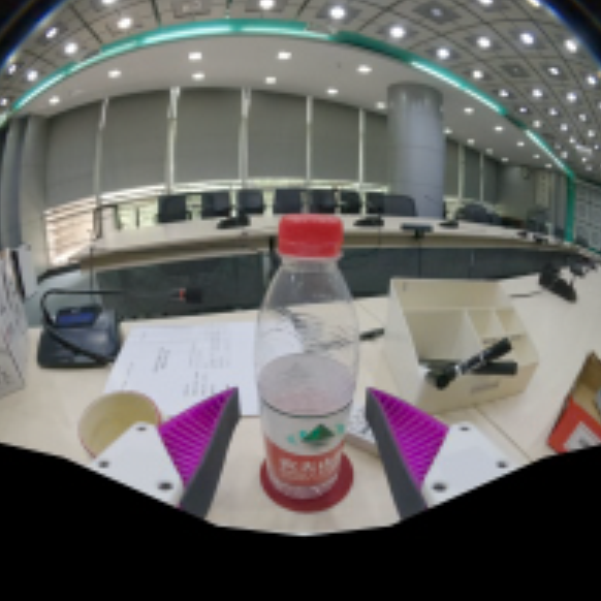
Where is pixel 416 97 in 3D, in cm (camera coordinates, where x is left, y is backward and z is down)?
(-190.3, -316.9, -331.4)

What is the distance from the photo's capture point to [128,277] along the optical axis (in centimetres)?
151.0

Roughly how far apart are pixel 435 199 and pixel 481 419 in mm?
4488

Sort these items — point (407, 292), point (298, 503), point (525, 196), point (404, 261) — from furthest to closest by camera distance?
point (525, 196)
point (404, 261)
point (407, 292)
point (298, 503)

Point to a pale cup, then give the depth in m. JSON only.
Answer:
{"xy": [119, 422], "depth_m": 0.171}

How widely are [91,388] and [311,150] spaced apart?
18.785 ft

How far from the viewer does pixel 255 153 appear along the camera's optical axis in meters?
4.584

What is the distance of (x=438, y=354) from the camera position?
0.365 metres

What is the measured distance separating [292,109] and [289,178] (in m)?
1.492

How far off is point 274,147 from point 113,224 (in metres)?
3.326

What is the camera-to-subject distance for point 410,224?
1771 mm

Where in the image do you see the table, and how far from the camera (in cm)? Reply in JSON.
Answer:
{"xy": [240, 469], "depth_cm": 22.3}

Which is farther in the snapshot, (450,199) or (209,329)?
(450,199)

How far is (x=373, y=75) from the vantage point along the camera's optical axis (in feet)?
10.081

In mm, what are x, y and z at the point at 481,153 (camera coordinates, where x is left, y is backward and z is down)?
(-5952, -6337, -4770)

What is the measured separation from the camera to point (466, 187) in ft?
20.830

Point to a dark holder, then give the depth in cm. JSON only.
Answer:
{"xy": [78, 329], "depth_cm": 35.4}

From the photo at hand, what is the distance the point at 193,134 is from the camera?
154.72 inches

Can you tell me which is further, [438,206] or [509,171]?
[509,171]

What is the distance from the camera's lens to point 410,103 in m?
3.275

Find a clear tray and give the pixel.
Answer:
(463,329)
